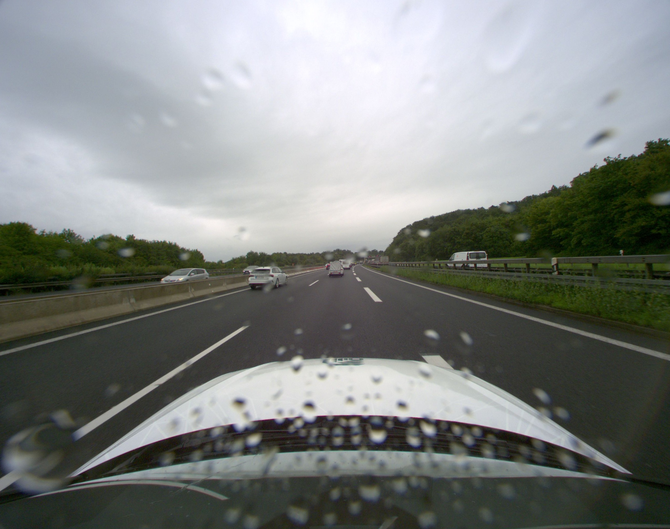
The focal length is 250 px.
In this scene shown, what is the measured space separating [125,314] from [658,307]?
46.2 feet

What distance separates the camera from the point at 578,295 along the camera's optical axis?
23.3 ft

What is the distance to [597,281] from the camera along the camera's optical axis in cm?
684

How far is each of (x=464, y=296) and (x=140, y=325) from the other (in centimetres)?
1152

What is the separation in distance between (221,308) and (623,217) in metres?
36.1

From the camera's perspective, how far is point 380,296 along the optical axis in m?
11.3

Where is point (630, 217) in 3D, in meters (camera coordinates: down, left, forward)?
(-4.24, -27.73, 23.88)

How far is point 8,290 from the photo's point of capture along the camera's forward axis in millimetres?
17418

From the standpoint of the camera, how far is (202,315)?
7.86 m

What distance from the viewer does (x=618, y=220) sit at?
2658cm

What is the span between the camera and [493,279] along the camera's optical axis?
38.5 ft

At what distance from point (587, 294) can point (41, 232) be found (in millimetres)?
77636

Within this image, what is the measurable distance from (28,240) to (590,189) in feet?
272

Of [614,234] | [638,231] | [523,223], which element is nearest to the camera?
[638,231]

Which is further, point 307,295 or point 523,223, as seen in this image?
point 523,223

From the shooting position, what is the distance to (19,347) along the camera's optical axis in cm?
500

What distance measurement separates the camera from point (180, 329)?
6.22m

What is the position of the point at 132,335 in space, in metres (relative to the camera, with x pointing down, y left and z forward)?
(1.61, 4.66, 5.65)

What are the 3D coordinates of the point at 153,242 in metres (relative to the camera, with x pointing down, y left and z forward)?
(-6.18, 56.40, 75.85)

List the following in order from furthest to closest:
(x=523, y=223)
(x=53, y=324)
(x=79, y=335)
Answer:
(x=523, y=223)
(x=53, y=324)
(x=79, y=335)

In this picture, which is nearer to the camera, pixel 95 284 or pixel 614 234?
pixel 95 284

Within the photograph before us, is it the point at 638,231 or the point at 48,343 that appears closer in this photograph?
the point at 48,343

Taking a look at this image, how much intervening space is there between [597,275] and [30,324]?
1443cm
